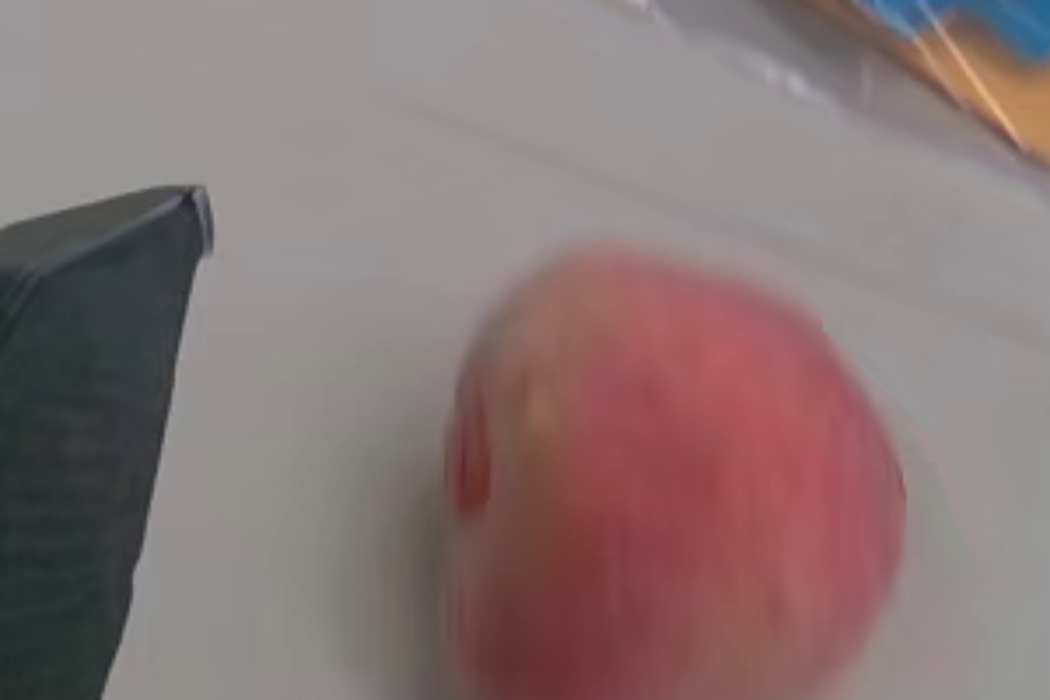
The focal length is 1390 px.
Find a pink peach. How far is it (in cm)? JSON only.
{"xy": [680, 488], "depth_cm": 13.8}
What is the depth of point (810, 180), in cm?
24.0
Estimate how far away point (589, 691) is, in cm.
13.8
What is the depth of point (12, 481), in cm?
6.8
